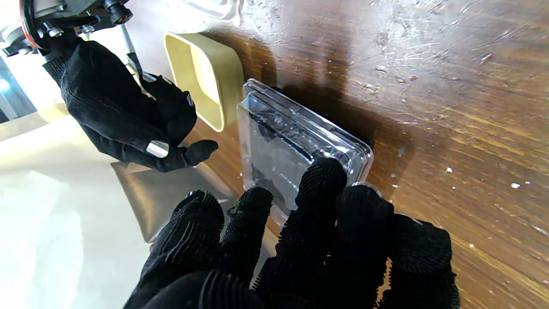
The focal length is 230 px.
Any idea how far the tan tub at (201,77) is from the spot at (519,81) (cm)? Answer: 38.8
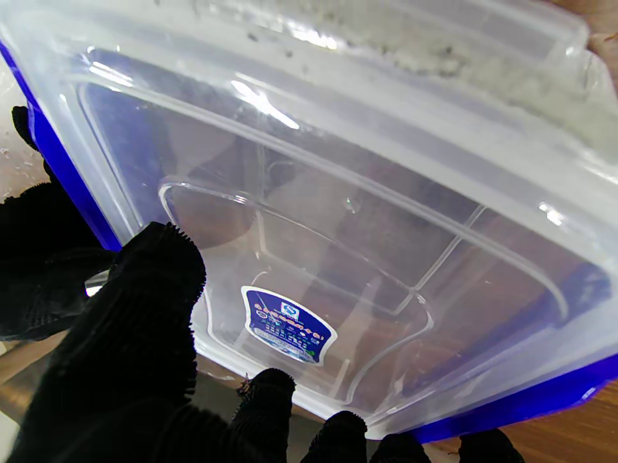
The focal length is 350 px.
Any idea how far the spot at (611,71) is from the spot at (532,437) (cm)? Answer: 30.9
